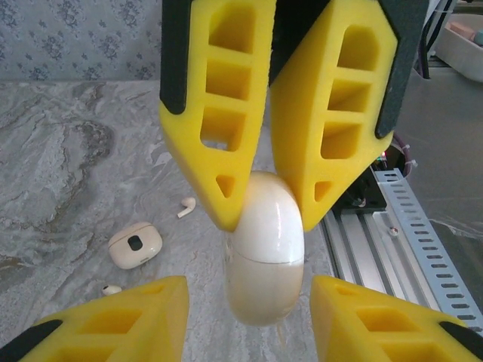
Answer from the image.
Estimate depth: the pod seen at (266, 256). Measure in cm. 7.7 centimetres
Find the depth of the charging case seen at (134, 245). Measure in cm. 31.1 centimetres
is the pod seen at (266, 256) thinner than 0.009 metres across no
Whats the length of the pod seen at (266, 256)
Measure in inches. 1.8 inches
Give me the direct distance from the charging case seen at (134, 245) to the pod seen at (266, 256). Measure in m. 0.267 metres
